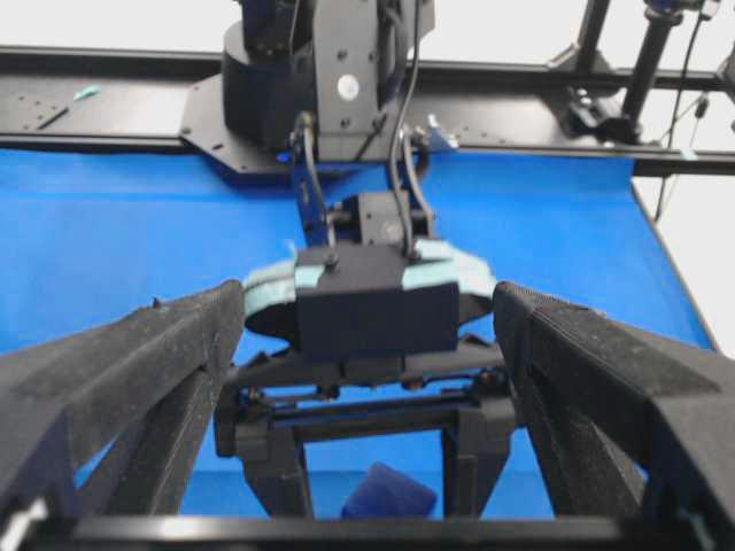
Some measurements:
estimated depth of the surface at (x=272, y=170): 0.612 m
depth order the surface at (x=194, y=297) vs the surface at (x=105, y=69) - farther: The surface at (x=105, y=69)
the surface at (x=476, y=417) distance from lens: 0.286 m
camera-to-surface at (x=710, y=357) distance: 0.107 m
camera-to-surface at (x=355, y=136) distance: 0.317 m
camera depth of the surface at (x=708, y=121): 0.790 m
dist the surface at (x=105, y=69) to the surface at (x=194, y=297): 0.694 m
